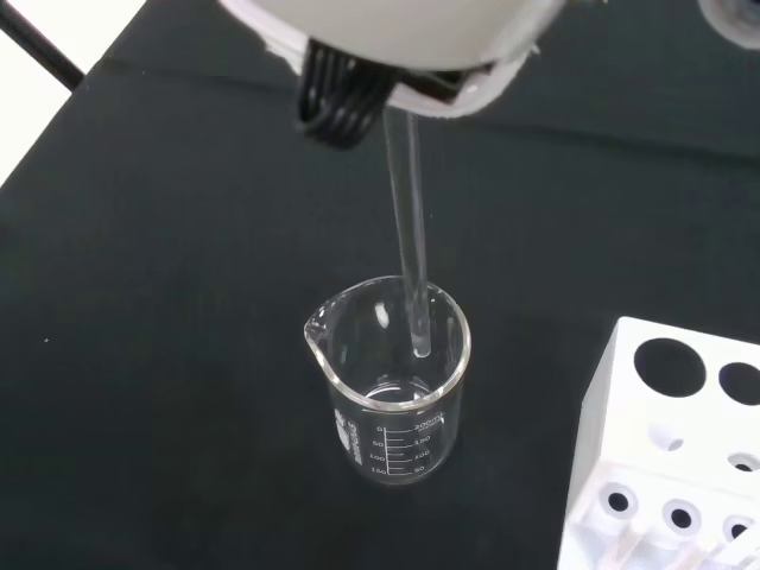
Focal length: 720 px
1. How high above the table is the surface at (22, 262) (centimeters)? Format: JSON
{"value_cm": 0.0}
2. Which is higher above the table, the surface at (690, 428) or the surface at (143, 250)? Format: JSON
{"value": "surface at (690, 428)"}
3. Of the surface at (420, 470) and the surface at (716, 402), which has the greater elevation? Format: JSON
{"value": "surface at (716, 402)"}
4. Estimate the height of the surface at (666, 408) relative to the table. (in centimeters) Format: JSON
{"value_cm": 8.8}
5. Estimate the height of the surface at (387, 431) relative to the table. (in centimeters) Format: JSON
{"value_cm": 6.9}
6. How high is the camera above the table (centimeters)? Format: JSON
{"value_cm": 37.2}
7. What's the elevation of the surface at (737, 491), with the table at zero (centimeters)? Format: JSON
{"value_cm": 8.6}
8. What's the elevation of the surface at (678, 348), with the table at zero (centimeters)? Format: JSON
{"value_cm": 8.1}
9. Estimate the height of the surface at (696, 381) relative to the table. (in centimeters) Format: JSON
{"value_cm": 7.2}
